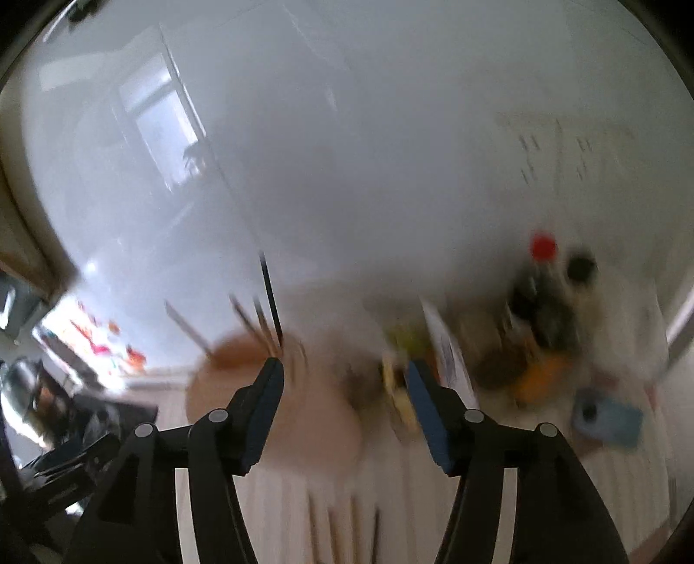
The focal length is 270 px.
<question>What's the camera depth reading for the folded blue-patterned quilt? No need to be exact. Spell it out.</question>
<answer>Not visible</answer>
<question>Depth estimate for the spot at x=129, y=253, please. No need to be exact. Spell it out.</question>
<answer>Twenty-eight centimetres</answer>
<question>how far away is the red cap at x=544, y=247 from the spot at x=172, y=237
No need to be exact. Spell it out.</question>
<answer>Forty-three centimetres</answer>
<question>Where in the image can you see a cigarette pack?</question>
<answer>Can't see any cigarette pack</answer>
